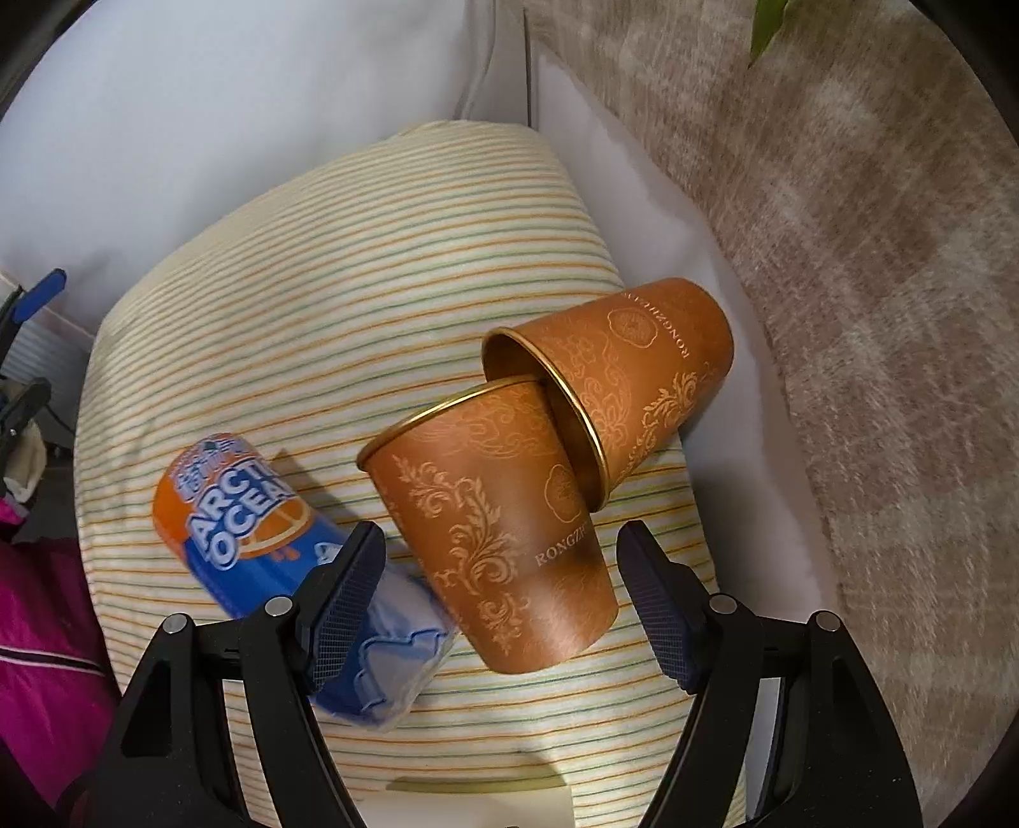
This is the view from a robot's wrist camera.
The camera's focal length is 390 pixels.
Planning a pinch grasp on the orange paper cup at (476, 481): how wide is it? ~5.1 cm
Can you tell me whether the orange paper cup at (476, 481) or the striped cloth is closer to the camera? the orange paper cup
